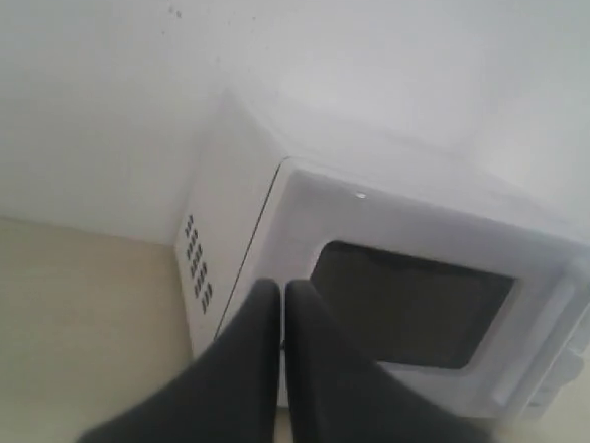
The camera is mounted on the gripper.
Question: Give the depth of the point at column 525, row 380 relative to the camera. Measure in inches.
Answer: Roughly 21.8in.

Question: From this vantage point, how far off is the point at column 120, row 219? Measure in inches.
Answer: Roughly 27.0in.

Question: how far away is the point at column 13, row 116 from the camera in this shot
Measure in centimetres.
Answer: Roughly 59.2cm.

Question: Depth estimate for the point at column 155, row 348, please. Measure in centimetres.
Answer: Roughly 52.4cm.

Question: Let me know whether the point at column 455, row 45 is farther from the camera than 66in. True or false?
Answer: False.

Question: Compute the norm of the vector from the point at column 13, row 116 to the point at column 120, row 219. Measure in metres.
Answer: Roughly 0.182m.

